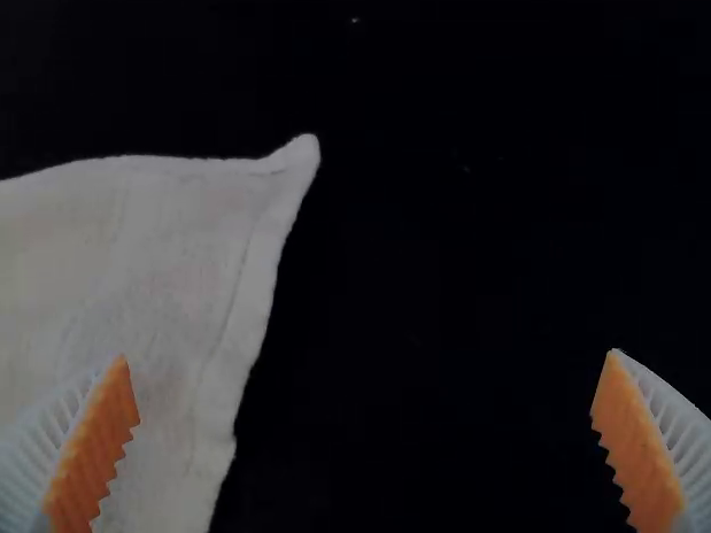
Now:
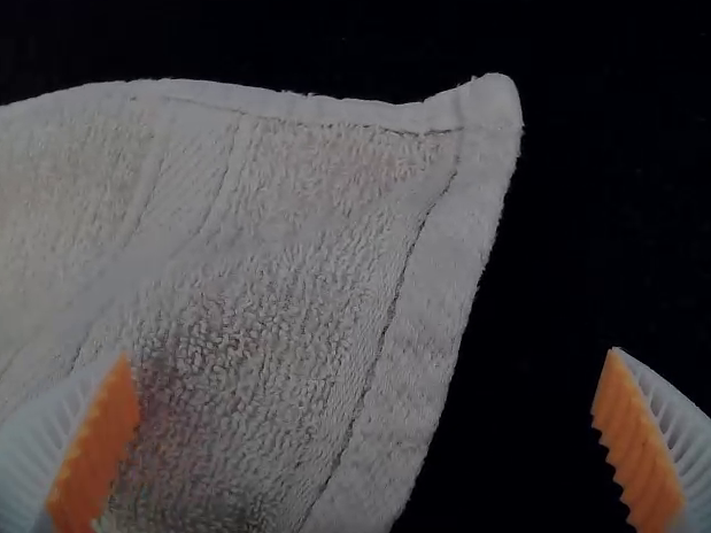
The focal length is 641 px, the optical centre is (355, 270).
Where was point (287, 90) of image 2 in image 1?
[197, 157]
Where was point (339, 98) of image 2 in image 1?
[224, 159]
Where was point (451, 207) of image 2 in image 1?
[277, 209]
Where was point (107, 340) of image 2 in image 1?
[99, 304]
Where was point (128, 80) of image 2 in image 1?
[100, 159]
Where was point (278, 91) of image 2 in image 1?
[191, 158]
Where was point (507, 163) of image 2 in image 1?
[308, 183]
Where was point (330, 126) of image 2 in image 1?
[218, 176]
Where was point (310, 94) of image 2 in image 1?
[208, 158]
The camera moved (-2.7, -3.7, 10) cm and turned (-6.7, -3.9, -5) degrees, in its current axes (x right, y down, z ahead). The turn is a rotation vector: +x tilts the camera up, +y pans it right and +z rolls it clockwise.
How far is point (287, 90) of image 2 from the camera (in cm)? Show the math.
Same point in image 1: (197, 157)
Lens distortion: too large to triangulate
Estimated depth: about 15.3 cm
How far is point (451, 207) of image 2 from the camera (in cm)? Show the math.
Same point in image 1: (277, 209)
Lens distortion: small
Corrected for the turn = (277, 209) rotated by (6.7, 3.9, 5) degrees = (329, 128)
Shift in x = 329 - 451 = -122 px
Pixels from centre = 329 - 355 = -26 px
Depth = (focal length * move right - pixels from centre * move ahead) / shift = (641 * (-2.7) - (-26) * 10) / (-122) = (-1730.7 - (-260)) / (-122) = -1470.7 / (-122) = 12.1 cm
